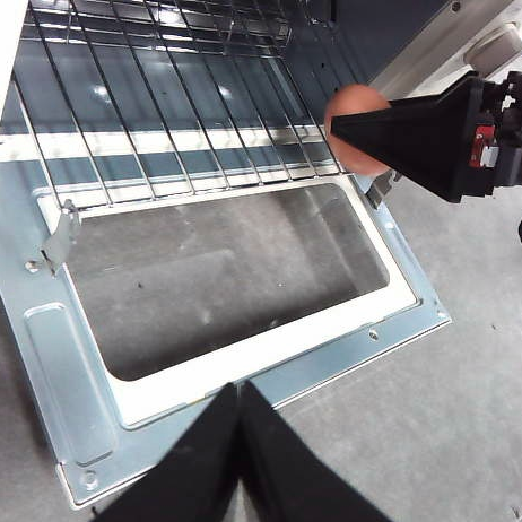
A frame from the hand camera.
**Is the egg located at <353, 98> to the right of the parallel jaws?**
Yes.

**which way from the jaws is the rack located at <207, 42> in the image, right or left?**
Left.

